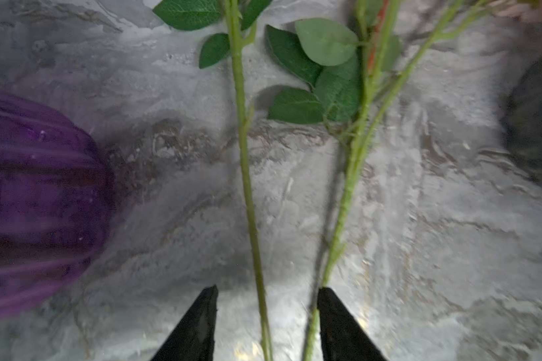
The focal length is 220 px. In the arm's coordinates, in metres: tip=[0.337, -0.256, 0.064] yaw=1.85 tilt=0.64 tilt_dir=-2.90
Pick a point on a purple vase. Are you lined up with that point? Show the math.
Purple vase: at (34, 183)
Where the gripper would land if lowered vertically: (264, 283)
Error right in the picture ≈ -0.098 m
Error up in the picture ≈ 0.051 m
Picture right, in the arm's axes = (cos(yaw), sin(yaw)) = (cos(1.85), sin(1.85)) = (-0.276, 0.961)
Picture up, in the arm's axes = (-sin(yaw), cos(yaw)) = (-0.961, -0.276)
Move = error right · picture right + error up · picture up = -0.098 · (-0.276, 0.961) + 0.051 · (-0.961, -0.276) = (-0.022, -0.108) m
New position = tip + move = (0.337, -0.256) + (-0.022, -0.108) = (0.315, -0.364) m
Length of the move = √((-0.022)² + (-0.108)²) = 0.110 m
Lined up (within 0.02 m)? 0.110 ≥ 0.02, so no
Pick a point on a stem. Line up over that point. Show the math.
Stem: at (232, 33)
Where the gripper would land if lowered vertically: (264, 283)
Error right in the picture ≈ -0.021 m
Error up in the picture ≈ 0.155 m
Picture right, in the arm's axes = (cos(yaw), sin(yaw)) = (cos(1.85), sin(1.85)) = (-0.276, 0.961)
Picture up, in the arm's axes = (-sin(yaw), cos(yaw)) = (-0.961, -0.276)
Move = error right · picture right + error up · picture up = -0.021 · (-0.276, 0.961) + 0.155 · (-0.961, -0.276) = (-0.143, -0.063) m
New position = tip + move = (0.337, -0.256) + (-0.143, -0.063) = (0.194, -0.319) m
Length of the move = √((-0.143)² + (-0.063)²) = 0.156 m
Lined up to begin with (within 0.02 m)? 0.156 ≥ 0.02, so no
